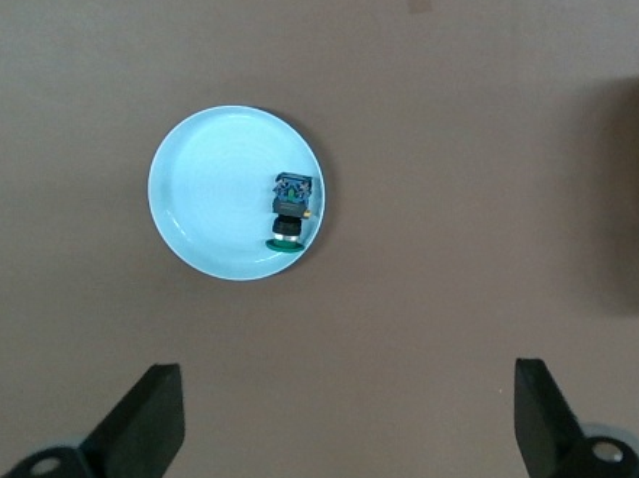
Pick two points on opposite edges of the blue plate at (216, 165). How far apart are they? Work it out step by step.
Actual size ≈ 18.2 cm
Edges: (236, 106), (236, 278)
Size in the image = 278 - 106 = 172 px
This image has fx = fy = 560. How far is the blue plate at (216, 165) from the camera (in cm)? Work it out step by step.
Depth = focal length × actual size / size in the image = 560 × 18.2 / 172 = 59.3 cm
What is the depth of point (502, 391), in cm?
61.6
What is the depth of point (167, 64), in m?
0.58
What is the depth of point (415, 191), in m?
0.59
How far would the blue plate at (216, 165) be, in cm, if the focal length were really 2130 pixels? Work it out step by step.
Depth = focal length × actual size / size in the image = 2130 × 18.2 / 172 = 225.4 cm
